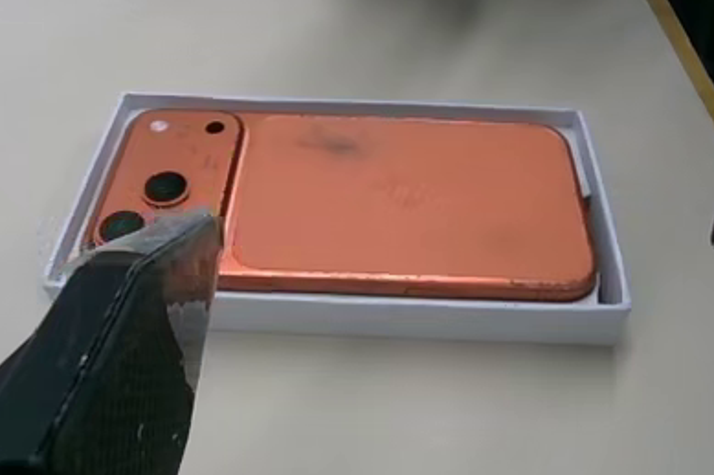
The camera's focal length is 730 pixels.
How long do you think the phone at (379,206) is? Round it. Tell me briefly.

Estimated 6 inches.

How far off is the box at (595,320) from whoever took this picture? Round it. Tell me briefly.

Roughly 9 inches.

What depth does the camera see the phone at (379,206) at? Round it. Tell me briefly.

About 9 inches from the camera.

